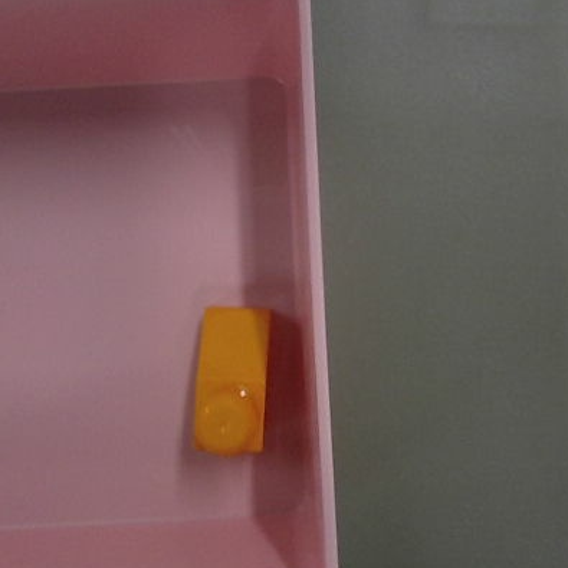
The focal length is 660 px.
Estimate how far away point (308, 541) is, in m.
0.291
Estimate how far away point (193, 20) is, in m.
0.271
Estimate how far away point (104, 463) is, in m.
0.328
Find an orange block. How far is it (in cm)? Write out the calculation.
Position in the image: (235, 334)
Opposite edges: (196, 379), (265, 383)
Apparent size = sqrt((265 - 196)^2 + (383 - 379)^2) = 69 px
Real size ≈ 3.0 cm
Distance from the camera = focal length * real size / apparent size = 660 * 3.0 / 69 = 28.7 cm
